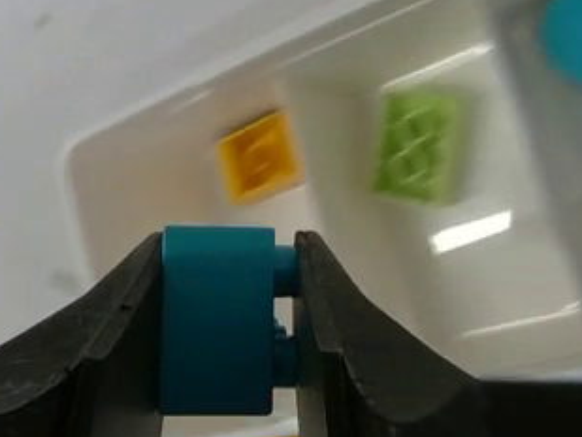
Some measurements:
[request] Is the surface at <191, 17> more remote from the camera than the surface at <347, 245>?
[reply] Yep
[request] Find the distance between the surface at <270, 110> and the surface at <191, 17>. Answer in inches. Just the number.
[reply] 3.6
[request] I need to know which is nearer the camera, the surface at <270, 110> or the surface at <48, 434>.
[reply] surface at <48, 434>
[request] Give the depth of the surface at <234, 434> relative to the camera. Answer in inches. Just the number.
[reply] 11.5
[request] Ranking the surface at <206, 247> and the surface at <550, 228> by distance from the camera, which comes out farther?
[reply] surface at <550, 228>
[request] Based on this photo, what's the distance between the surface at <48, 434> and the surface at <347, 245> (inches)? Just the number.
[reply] 9.7
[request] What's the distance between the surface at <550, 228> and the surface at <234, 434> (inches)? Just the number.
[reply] 6.0
